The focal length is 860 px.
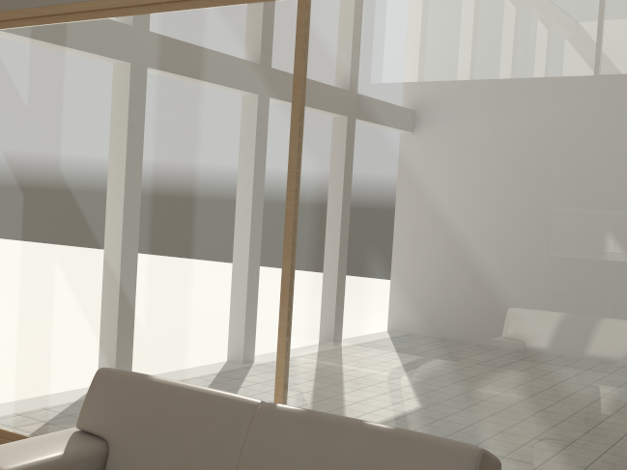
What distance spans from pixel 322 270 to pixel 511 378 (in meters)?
1.00

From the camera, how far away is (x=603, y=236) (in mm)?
3365

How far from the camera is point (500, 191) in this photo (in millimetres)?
3581

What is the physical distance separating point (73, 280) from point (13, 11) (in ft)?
5.62

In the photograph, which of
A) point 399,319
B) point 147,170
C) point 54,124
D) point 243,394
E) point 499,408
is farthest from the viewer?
point 54,124

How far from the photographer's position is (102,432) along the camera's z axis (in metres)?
3.53

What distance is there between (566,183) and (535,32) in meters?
0.63

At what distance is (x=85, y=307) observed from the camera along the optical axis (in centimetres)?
489

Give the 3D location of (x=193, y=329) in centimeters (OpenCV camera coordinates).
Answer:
(-63, 50, 447)

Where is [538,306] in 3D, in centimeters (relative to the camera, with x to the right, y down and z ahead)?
(91, 29, 349)

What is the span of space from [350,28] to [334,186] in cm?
73

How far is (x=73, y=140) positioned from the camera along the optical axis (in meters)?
4.95

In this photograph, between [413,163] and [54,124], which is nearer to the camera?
[413,163]

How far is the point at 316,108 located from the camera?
4054 millimetres

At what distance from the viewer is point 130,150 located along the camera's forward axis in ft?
15.5

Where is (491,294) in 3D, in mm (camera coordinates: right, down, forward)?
(739, 250, 3598)

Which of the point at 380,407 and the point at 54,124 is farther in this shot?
the point at 54,124

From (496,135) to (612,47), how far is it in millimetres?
553

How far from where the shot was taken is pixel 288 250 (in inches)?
162

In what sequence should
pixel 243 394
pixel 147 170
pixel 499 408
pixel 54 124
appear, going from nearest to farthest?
pixel 499 408 < pixel 243 394 < pixel 147 170 < pixel 54 124

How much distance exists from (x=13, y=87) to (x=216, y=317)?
2.09 metres

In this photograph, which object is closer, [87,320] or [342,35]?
[342,35]

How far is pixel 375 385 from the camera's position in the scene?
388cm
